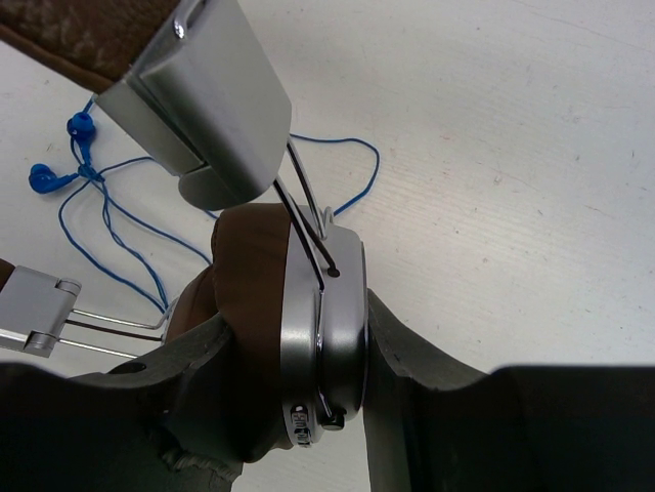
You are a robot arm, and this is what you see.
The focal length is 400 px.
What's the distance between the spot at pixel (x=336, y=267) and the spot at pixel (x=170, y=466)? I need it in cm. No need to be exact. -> Around 6 cm.
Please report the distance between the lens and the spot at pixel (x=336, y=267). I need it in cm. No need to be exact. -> I'd say 11 cm.
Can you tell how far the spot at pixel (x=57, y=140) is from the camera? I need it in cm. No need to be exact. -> It's about 27 cm away.
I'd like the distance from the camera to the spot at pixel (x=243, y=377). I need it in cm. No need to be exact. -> Roughly 10 cm.
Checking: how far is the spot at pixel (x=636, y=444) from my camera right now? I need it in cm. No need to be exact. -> About 3 cm.
